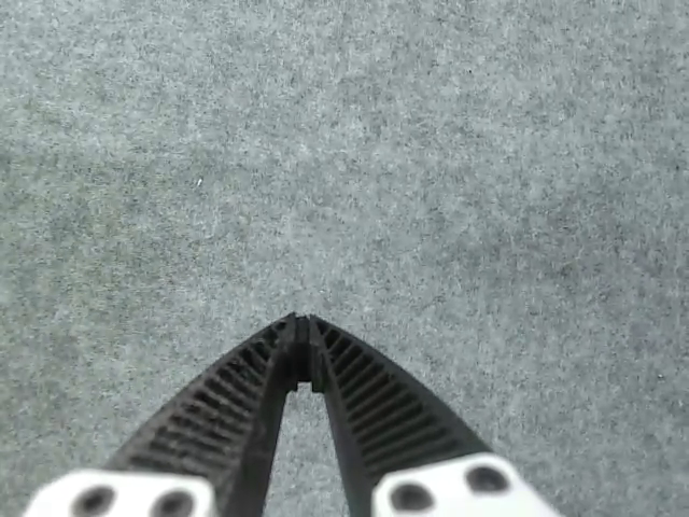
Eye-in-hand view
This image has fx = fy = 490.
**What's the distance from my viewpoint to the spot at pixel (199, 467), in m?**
0.081 m, roughly.

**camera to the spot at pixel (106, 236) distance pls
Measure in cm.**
I'd say 24.5 cm.

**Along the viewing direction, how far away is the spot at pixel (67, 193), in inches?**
It's about 9.8 in away.

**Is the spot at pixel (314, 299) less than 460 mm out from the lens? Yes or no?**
yes

